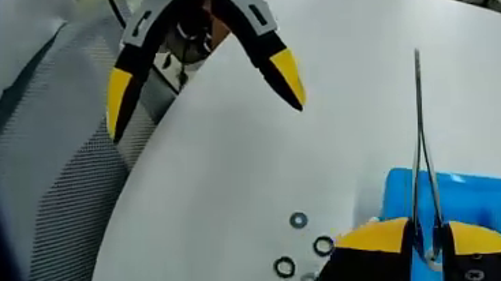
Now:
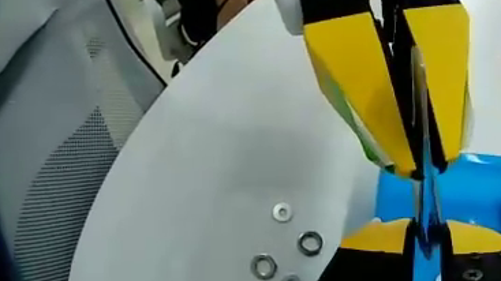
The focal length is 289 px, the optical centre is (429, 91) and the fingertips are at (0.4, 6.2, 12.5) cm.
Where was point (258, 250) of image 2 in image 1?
[278, 252]
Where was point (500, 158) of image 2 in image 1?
[479, 179]
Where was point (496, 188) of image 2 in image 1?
[476, 202]
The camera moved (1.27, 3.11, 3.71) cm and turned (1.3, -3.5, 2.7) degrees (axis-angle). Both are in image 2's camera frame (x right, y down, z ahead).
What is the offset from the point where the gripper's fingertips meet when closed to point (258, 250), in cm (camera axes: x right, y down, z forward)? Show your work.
In image 1: (278, 252)
Lens distortion: too large to triangulate
Depth ≈ 15.2 cm
Right of the camera ≈ -11.9 cm
Down from the camera ≈ 11.0 cm
Offset = (right, down, depth) - fingertips = (-11.9, 11.0, 15.2) - (0.4, 6.2, 12.5) = (-12.3, 4.8, 2.7) cm
Would closing now pinch that exact spot? no
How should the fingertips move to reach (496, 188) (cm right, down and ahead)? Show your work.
In image 1: (476, 202)
Lens distortion: too large to triangulate
Depth ≈ 21.4 cm
Right of the camera ≈ 5.2 cm
Down from the camera ≈ 7.7 cm
Offset = (right, down, depth) - fingertips = (5.2, 7.7, 21.4) - (0.4, 6.2, 12.5) = (4.8, 1.5, 8.9) cm
Would closing now pinch that exact spot? no
